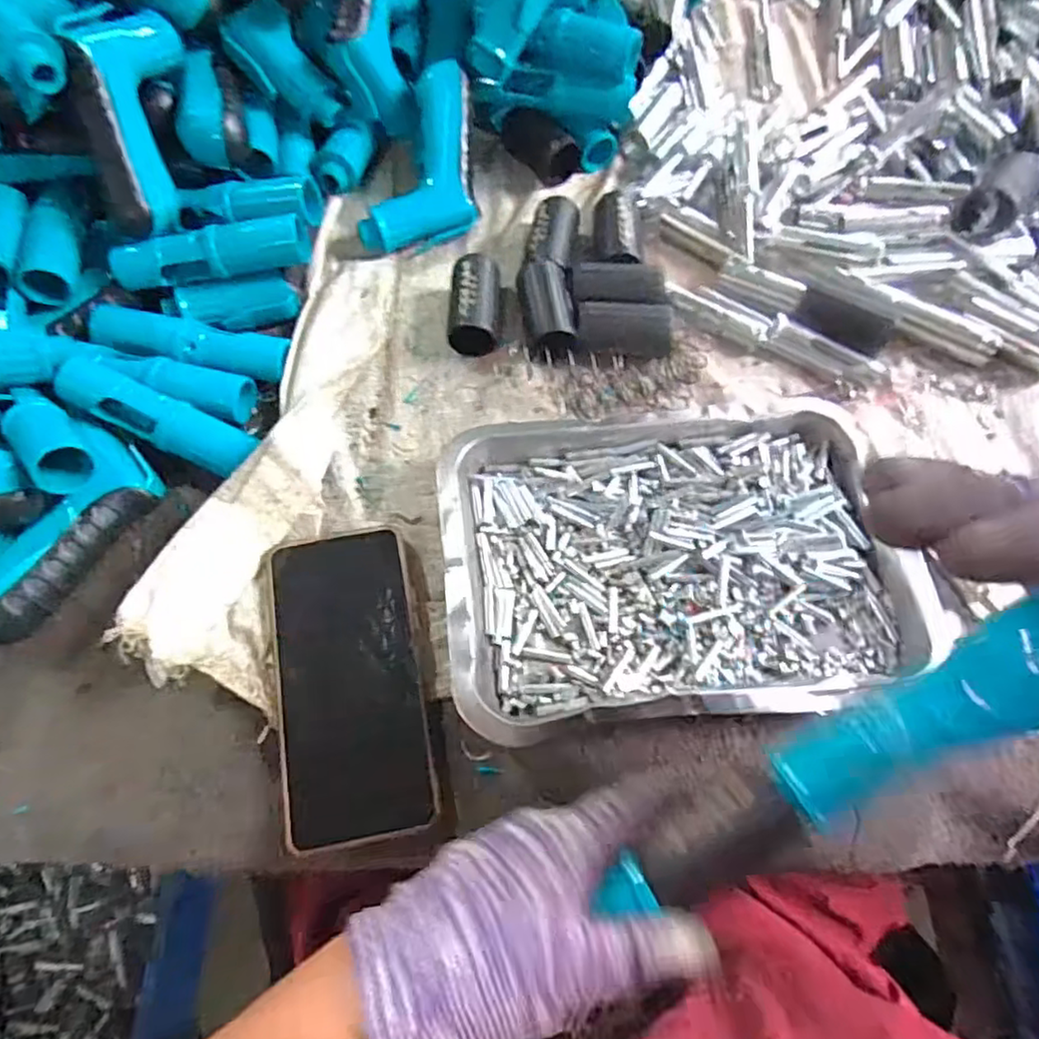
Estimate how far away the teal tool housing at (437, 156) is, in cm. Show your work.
Endpoints: (455, 60), (376, 254)
True size ~ 15.0 cm
Size in pixels = sqrt((455 - 376)**2 + (254 - 60)**2) = 209 px
Focal length ~ 650 px
Distance from the camera = focal length * true size / size in pixels = 650 * 15.0 / 209 = 46.7 cm
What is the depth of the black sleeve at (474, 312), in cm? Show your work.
Endpoints: (476, 253), (473, 358)
True size ~ 7.1 cm
Size in pixels = sqrt((476 - 473)**2 + (358 - 253)**2) = 105 px
Distance from the camera = focal length * true size / size in pixels = 650 * 7.1 / 105 = 44.0 cm
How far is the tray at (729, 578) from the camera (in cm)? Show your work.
Endpoints: (448, 652), (956, 597)
True size ~ 28.5 cm
Size in pixels = sqrt((956 - 448)**2 + (652 - 597)**2) = 511 px
Distance from the camera = focal length * true size / size in pixels = 650 * 28.5 / 511 = 36.3 cm
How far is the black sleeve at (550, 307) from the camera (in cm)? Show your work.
Endpoints: (538, 259), (557, 357)
True size ~ 6.7 cm
Size in pixels = sqrt((557 - 538)**2 + (357 - 259)**2) = 100 px
Distance from the camera = focal length * true size / size in pixels = 650 * 6.7 / 100 = 43.5 cm
